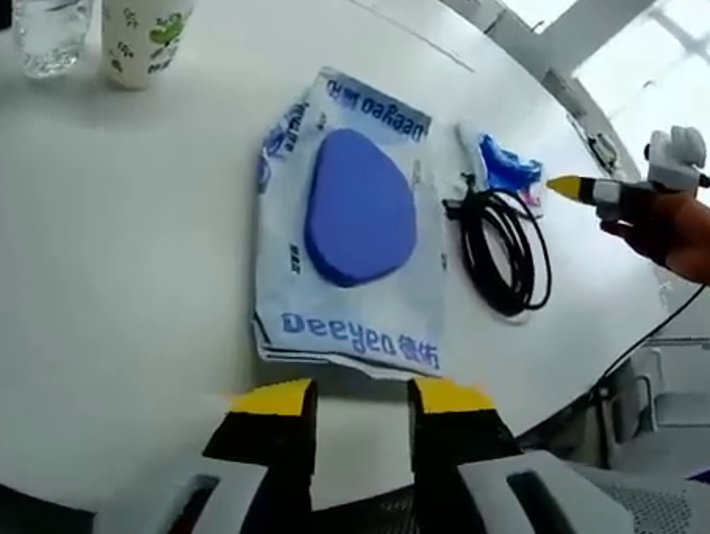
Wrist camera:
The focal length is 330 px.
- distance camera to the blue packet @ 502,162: 0.308 meters
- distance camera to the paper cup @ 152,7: 0.098 meters
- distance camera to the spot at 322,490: 0.122 meters
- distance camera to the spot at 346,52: 0.289 meters
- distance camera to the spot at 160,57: 0.134 meters
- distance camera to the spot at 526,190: 0.349 meters
